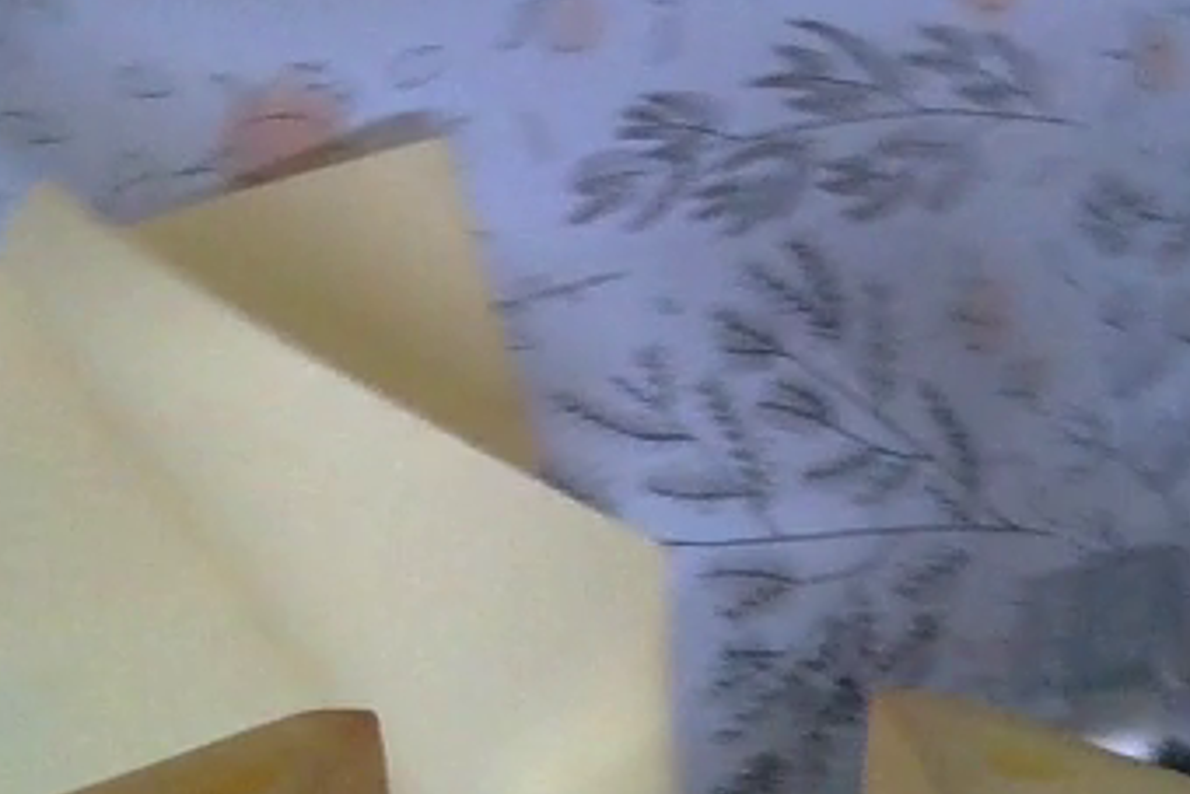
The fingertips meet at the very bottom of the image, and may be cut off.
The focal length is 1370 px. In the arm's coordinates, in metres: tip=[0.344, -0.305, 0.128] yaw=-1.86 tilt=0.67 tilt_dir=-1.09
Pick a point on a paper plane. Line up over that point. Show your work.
Paper plane: pixel (169, 515)
Where the gripper would land: (228, 514)
Gap right in the image ≈ -0.008 m
Gap up in the image ≈ 0.000 m
Image right, in the arm's axes = (cos(yaw), sin(yaw)) = (cos(-1.86), sin(-1.86)) = (-0.285, -0.958)
Image up, in the arm's axes = (-sin(yaw), cos(yaw)) = (0.958, -0.285)
Move = gap right × image right + gap up × image up = -0.008 × (-0.285, -0.958) + 0.000 × (0.958, -0.285) = (0.002, 0.008) m
Goal = tip + move = (0.344, -0.305) + (0.002, 0.008) = (0.346, -0.297) m
Distance to move = √(0.002² + 0.008²) = 0.008 m
Lined up before moving (within 0.02 m)? 0.008 < 0.02, so yes
